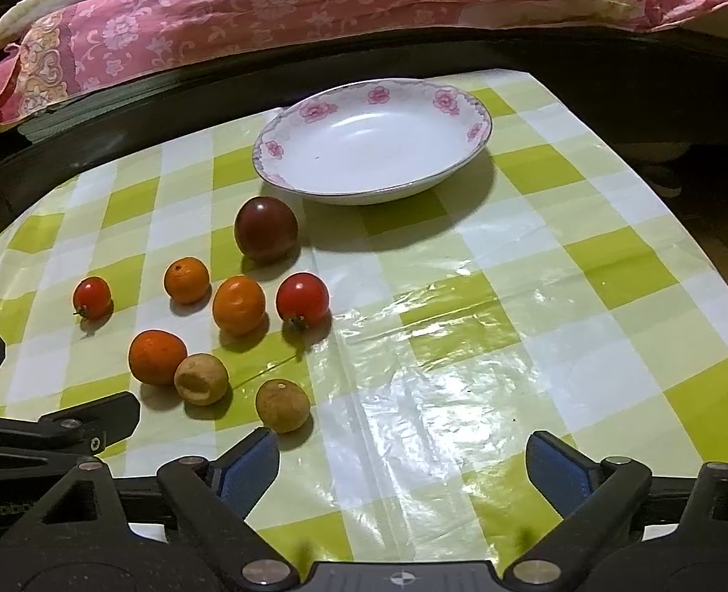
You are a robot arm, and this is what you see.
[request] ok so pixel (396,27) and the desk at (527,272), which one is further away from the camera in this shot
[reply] pixel (396,27)
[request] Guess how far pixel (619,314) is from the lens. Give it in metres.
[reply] 0.232 metres
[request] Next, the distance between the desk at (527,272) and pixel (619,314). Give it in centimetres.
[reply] 6.1 centimetres
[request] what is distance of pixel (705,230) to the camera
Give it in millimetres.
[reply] 653 millimetres
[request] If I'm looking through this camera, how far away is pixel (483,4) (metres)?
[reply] 0.401 metres
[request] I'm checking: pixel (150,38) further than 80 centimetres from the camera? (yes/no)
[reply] no
